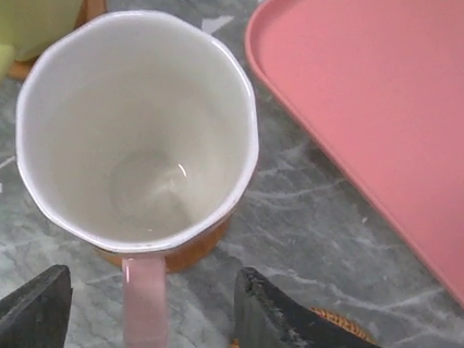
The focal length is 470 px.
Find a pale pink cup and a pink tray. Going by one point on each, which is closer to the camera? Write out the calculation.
Pale pink cup: at (137, 134), depth ≈ 22.6 cm
Pink tray: at (449, 85), depth ≈ 28.5 cm
Compare the depths: 22.6 < 28.5
Closer: pale pink cup
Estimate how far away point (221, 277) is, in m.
0.268
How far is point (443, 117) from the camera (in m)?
0.282
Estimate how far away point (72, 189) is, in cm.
18.9
